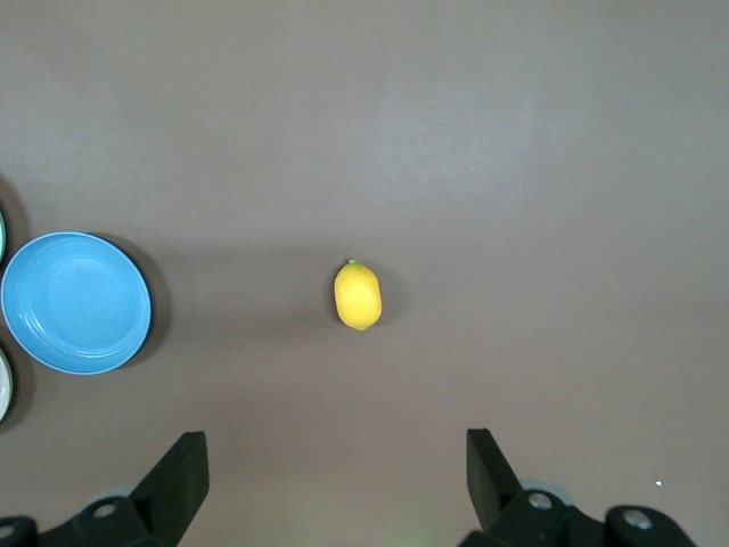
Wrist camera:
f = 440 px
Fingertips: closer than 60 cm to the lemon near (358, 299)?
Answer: yes
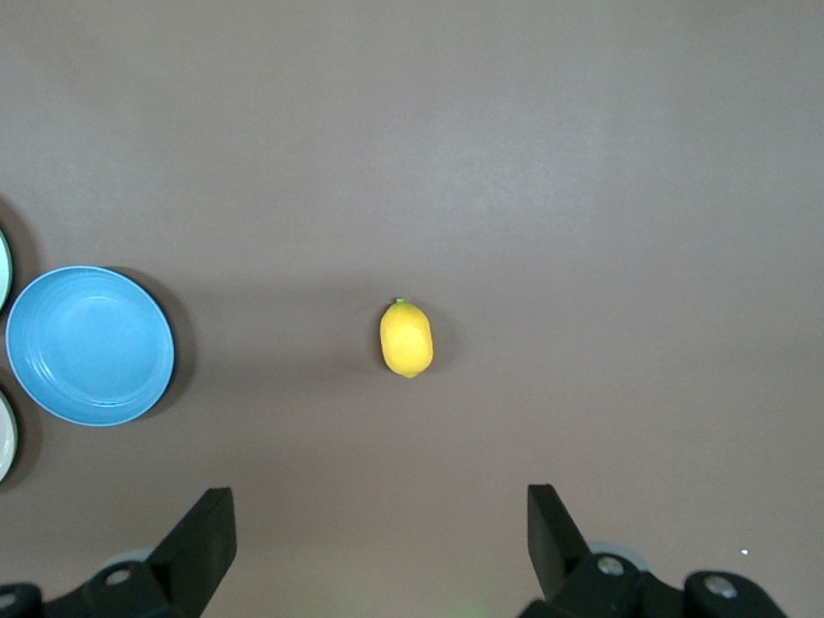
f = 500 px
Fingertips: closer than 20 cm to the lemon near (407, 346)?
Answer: no
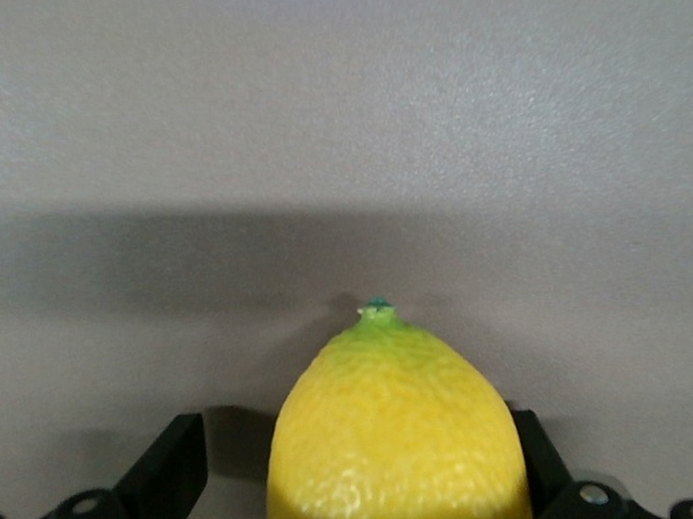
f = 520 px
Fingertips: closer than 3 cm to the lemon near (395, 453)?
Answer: no
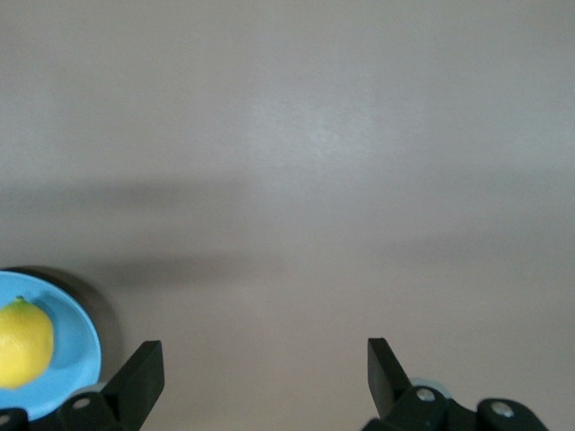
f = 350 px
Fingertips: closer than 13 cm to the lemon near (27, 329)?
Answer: no
